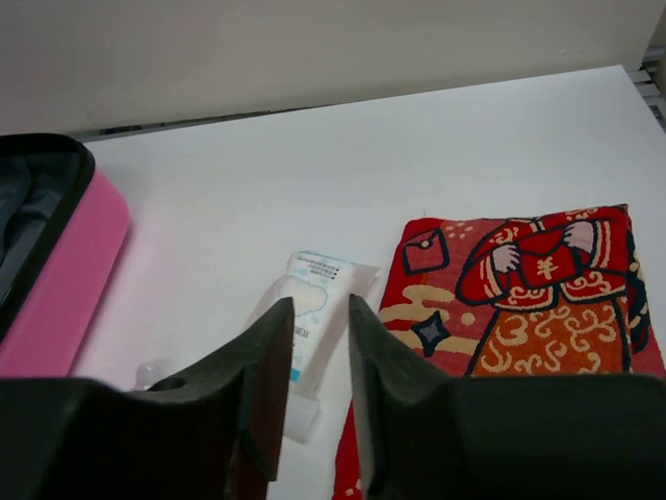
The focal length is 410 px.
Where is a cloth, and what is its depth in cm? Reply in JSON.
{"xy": [535, 296], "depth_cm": 32.8}
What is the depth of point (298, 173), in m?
0.52
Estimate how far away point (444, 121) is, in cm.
52.1
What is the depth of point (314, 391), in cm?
35.9
